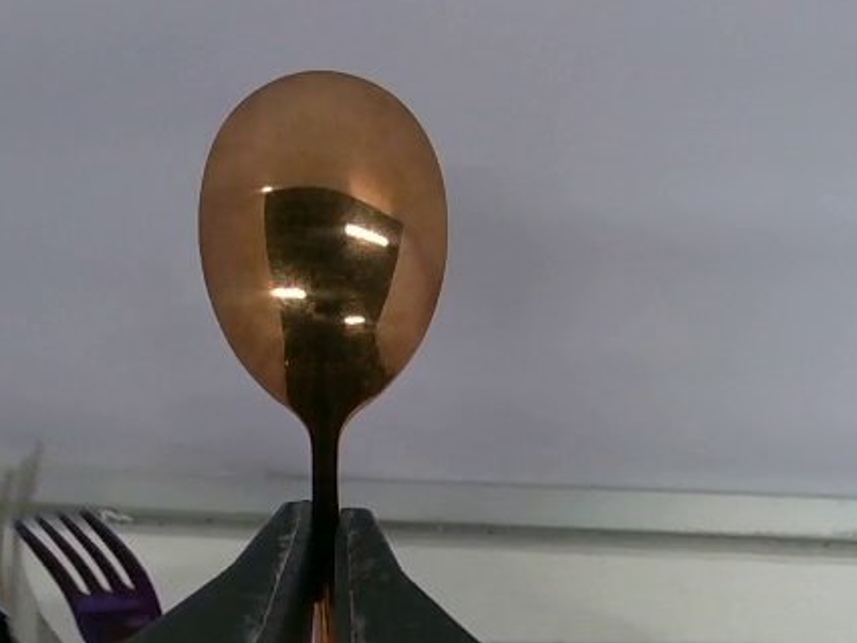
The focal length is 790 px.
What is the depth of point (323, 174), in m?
0.119
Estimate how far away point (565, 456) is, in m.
0.353
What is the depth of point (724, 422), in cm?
31.6
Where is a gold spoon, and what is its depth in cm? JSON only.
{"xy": [321, 198], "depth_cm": 11.9}
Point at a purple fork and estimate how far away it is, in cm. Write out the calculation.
Pixel: (115, 603)
Endpoints: (60, 588), (125, 547)
Apparent size = √((125 - 60)² + (588 - 547)²) = 77 px
Actual size ≈ 1.9 cm
Distance = focal length · actual size / apparent size = 790 · 1.9 / 77 = 19.5 cm
